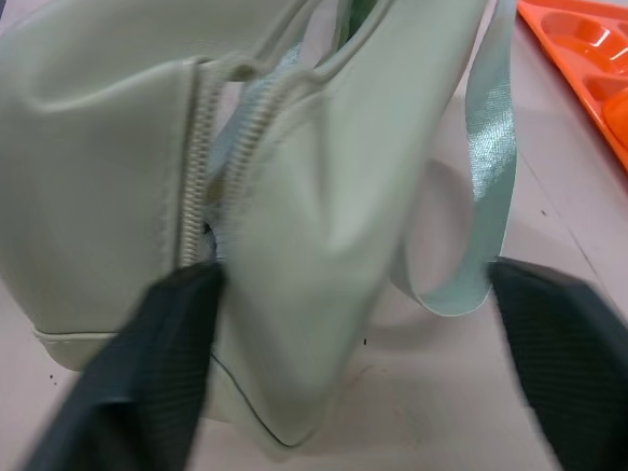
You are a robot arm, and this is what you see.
Question: Seen from the camera, which is farther off, pixel (x=600, y=194) or pixel (x=296, y=142)?
Answer: Pixel (x=600, y=194).

Question: How far is pixel (x=522, y=287) from me, looking through this camera?
Answer: Around 8.6 cm.

Question: between pixel (x=451, y=218) and pixel (x=401, y=7) which is further from camera
Answer: Pixel (x=451, y=218).

Question: Can you tell how far pixel (x=248, y=277) is from the camera?
Answer: Around 9.0 cm.

